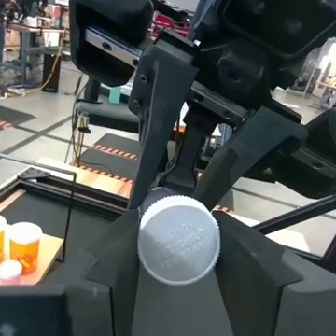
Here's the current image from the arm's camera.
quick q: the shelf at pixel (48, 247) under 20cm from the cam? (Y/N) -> N
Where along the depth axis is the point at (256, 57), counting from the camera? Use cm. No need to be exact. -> 16cm
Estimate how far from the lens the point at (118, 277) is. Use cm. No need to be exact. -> 7cm
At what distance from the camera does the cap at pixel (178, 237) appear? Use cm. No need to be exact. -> 9cm
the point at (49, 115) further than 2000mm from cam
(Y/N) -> Y
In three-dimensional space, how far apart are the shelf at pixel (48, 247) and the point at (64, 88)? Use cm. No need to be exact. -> 433cm
